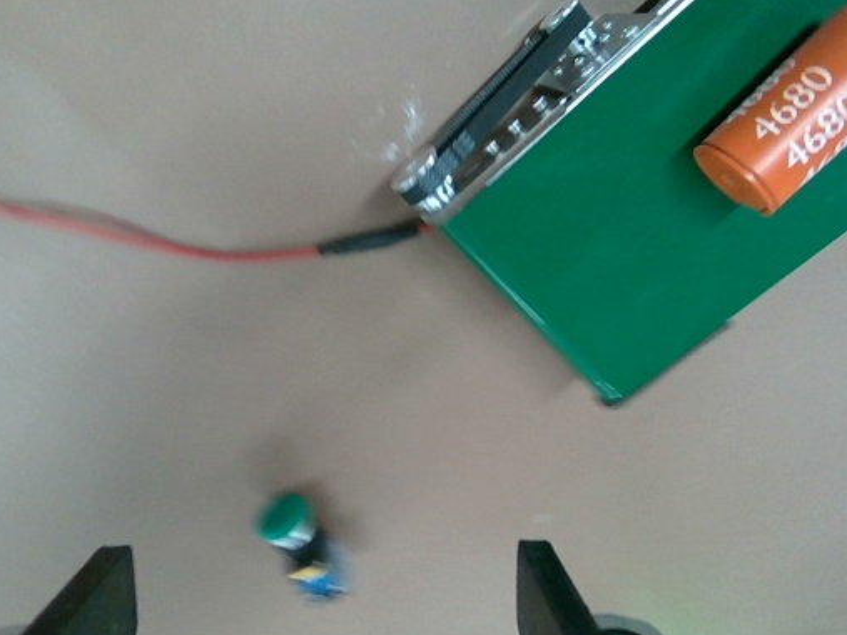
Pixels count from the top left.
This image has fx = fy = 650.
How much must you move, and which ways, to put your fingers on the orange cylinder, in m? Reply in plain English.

Roughly 0.208 meters to the right, 0.150 meters up and 0.121 meters forward.

